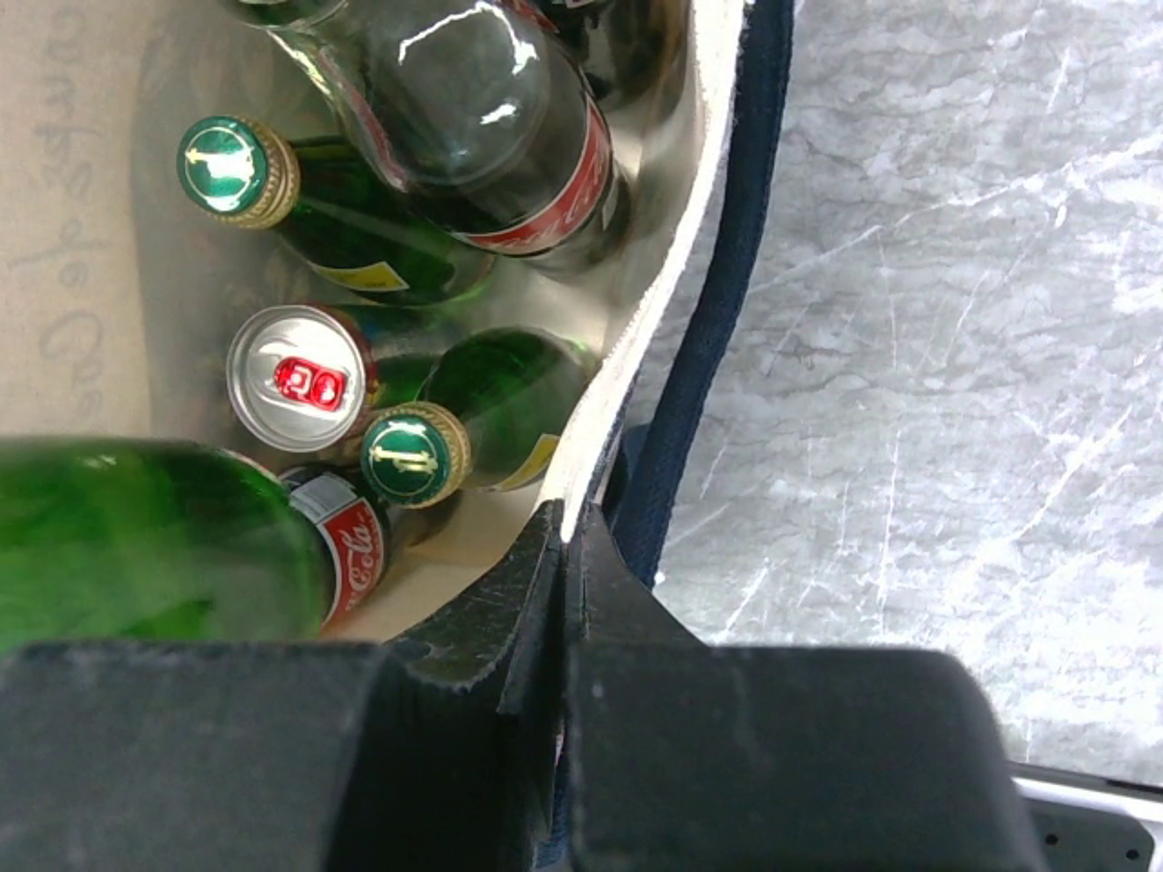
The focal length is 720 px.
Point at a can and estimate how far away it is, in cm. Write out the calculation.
Location: (313, 371)
Edge pixels: (341, 306), (341, 458)
Apparent span = 458 − 306 = 152 px
True span ≈ 5.6 cm
Distance from the camera = focal length × true span / apparent span = 720 × 5.6 / 152 = 26.5 cm
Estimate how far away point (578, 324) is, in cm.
36.3
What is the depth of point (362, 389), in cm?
24.5
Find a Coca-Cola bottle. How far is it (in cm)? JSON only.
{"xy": [469, 109], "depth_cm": 15.7}
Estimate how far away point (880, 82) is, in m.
0.334
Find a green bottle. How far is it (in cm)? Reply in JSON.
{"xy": [313, 191], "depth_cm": 21.8}
